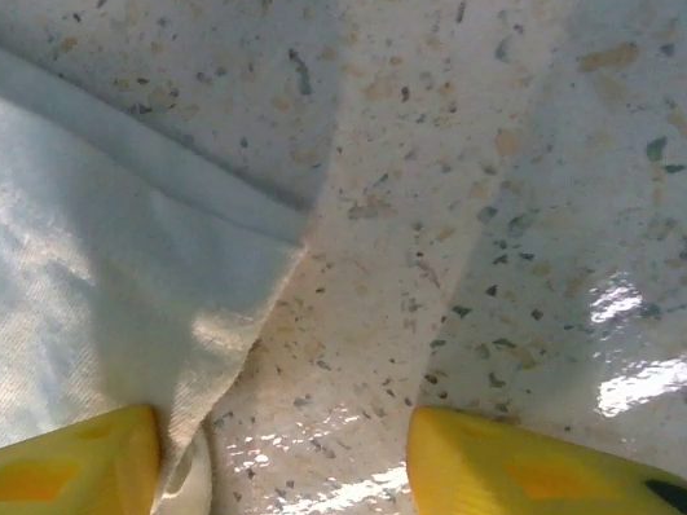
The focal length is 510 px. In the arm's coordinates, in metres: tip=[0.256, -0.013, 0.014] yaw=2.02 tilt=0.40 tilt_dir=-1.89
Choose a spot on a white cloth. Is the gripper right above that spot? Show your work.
White cloth: at (65, 269)
Where the gripper would land: (290, 419)
Offset right in the image ~ -0.042 m
Offset up in the image ~ 0.029 m
Image right, in the arm's axes = (cos(yaw), sin(yaw)) = (cos(2.02), sin(2.02)) = (-0.434, 0.901)
Image up, in the arm's axes = (-sin(yaw), cos(yaw)) = (-0.901, -0.434)
Move = offset right * image right + offset up * image up = -0.042 * (-0.434, 0.901) + 0.029 * (-0.901, -0.434) = (-0.008, -0.050) m
Target = tip + move = (0.256, -0.013) + (-0.008, -0.050) = (0.248, -0.063) m
Distance to move = sqrt((-0.008)**2 + (-0.050)**2) = 0.051 m
Lined up (within 0.02 m)? 0.051 >= 0.02, so no
